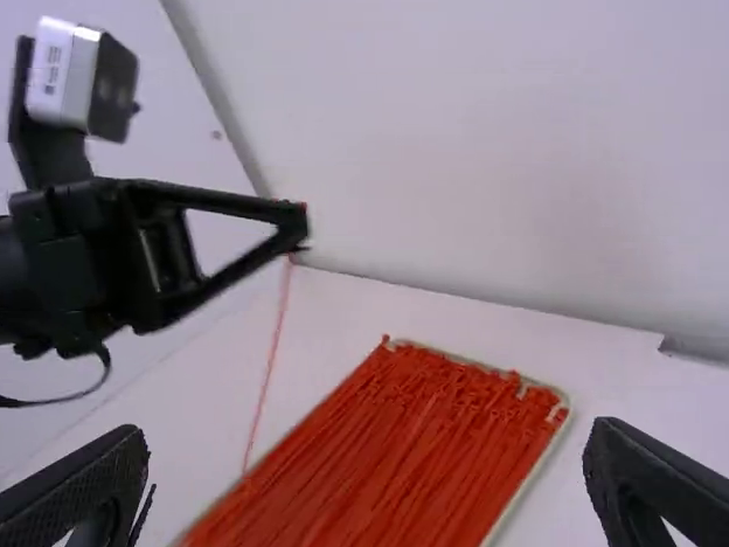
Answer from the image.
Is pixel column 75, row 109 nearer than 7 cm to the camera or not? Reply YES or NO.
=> NO
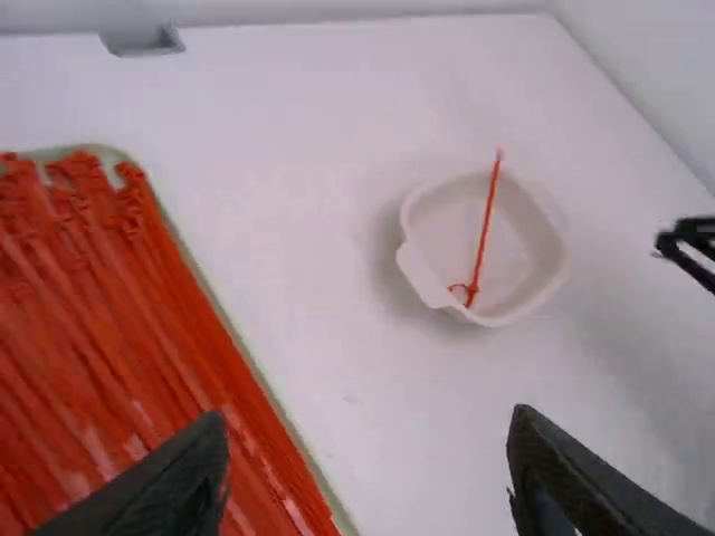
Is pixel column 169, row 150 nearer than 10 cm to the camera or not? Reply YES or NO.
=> NO
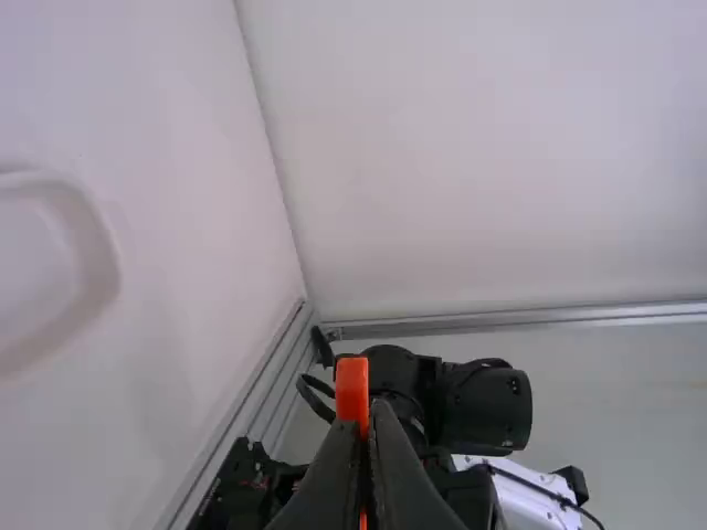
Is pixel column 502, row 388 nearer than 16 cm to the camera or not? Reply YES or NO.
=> NO
